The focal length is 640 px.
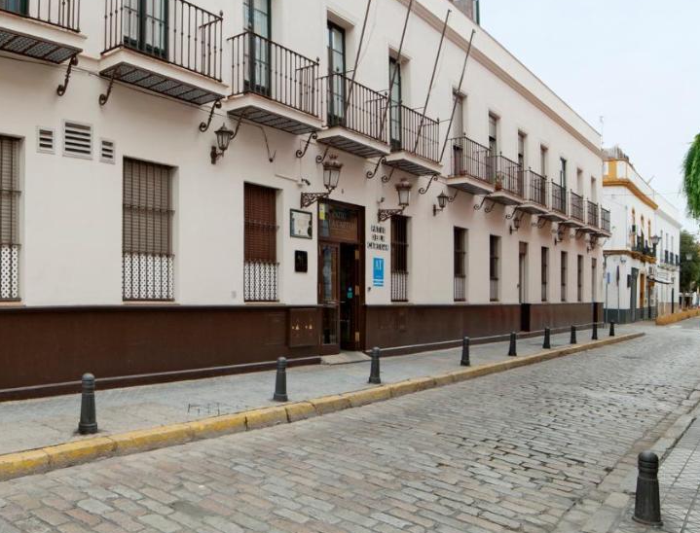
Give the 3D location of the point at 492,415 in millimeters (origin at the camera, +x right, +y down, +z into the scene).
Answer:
(1863, 2006, 9149)

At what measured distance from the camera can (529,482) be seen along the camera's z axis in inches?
241

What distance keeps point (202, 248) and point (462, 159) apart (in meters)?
10.1

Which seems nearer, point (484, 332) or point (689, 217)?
point (484, 332)

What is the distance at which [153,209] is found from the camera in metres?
9.62

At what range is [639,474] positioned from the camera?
16.9 ft

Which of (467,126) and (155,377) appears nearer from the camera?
(155,377)

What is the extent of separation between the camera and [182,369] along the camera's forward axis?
31.9 feet

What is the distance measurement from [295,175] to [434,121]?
20.8 ft

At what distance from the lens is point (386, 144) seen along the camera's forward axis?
13980mm

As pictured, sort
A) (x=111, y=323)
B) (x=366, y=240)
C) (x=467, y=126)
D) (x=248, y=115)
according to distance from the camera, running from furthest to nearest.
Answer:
(x=467, y=126) > (x=366, y=240) > (x=248, y=115) > (x=111, y=323)

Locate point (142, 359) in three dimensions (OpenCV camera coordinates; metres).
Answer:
(-3.06, 1.37, 9.12)

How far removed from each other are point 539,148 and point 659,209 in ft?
94.0

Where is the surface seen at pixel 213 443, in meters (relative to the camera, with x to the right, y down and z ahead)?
(-1.45, 1.87, 6.68)

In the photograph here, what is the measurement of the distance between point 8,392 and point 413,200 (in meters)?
11.0

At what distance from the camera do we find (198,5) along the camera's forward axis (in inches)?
406

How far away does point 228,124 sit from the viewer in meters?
10.7

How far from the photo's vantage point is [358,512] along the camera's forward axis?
192 inches

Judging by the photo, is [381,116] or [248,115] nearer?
[248,115]

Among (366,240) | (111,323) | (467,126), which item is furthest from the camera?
(467,126)

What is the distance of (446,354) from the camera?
15705 mm

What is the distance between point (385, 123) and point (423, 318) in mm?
4966

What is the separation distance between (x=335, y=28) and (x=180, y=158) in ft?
20.2
